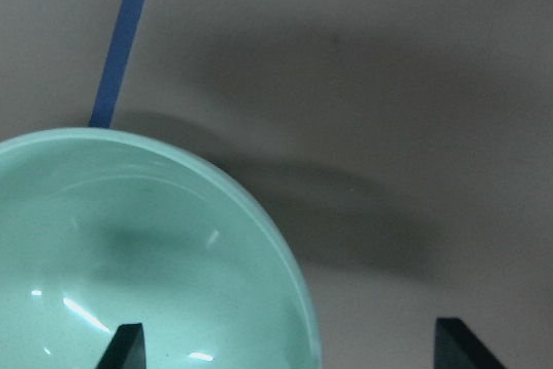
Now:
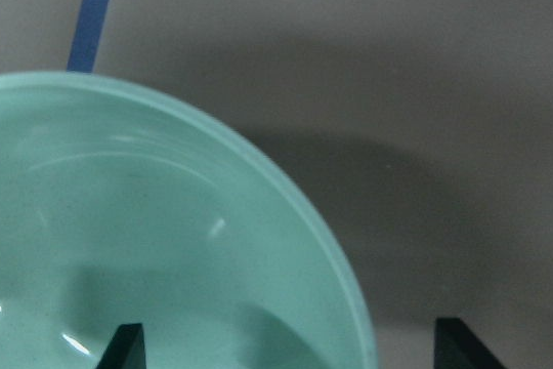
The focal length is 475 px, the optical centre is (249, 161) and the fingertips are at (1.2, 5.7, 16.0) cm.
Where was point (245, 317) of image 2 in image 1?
[232, 306]
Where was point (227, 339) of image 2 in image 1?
[217, 323]
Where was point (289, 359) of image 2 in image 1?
[263, 342]
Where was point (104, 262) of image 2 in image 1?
[123, 254]
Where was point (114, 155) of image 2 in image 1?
[131, 177]
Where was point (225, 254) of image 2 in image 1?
[218, 255]
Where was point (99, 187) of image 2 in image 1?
[119, 198]
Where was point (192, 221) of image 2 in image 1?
[192, 229]
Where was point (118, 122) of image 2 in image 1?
[134, 157]
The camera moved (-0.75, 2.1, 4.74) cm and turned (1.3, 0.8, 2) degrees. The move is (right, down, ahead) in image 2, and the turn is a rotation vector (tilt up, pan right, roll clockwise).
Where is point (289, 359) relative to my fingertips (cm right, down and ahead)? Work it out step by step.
Same point in image 1: (263, 342)
Lens distortion: small
With the camera's turn undone = (263, 342) rotated by (-1.3, -0.8, -2) degrees = (263, 354)
Disparity in x = 263 - 289 = -26 px
Pixels from centre = 263 - 249 = 14 px
Depth = (focal length * move right - pixels from centre * move ahead) / disparity = (475 * (-0.75) - 14 * 4.74) / (-26) = (-356.25 - 66.36) / (-26) = -422.61 / (-26) = 16.3 cm
Right of the camera = (x - centre x) * depth / focal length = (289 - 249) * 16.3 / 475 = 1.4 cm
Down from the camera = (y - centre y) * depth / focal length = (359 - 161) * 16.3 / 475 = 6.8 cm
From the fingertips = (right, down, depth) - fingertips = (1.4, 6.8, 16.3) - (1.2, 5.7, 16.0) = (0.2, 1.1, 0.3) cm
Between the fingers? maybe
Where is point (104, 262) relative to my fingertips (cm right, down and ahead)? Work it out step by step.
Same point in image 1: (123, 254)
Lens distortion: small
With the camera's turn undone = (123, 254) rotated by (-1.3, -0.8, -2) degrees = (119, 270)
Disparity in x = 119 - 104 = 15 px
Pixels from centre = 119 - 249 = -130 px
Depth = (focal length * move right - pixels from centre * move ahead) / disparity = (475 * (-0.75) - (-130) * 4.74) / 15 = (-356.25 - (-616.2)) / 15 = 259.95 / 15 = 17.3 cm
Right of the camera = (x - centre x) * depth / focal length = (104 - 249) * 17.3 / 475 = -5.3 cm
Down from the camera = (y - centre y) * depth / focal length = (262 - 161) * 17.3 / 475 = 3.7 cm
From the fingertips = (right, down, depth) - fingertips = (-5.3, 3.7, 17.3) - (1.2, 5.7, 16.0) = (-6.5, -2.0, 1.3) cm
Between the fingers? no
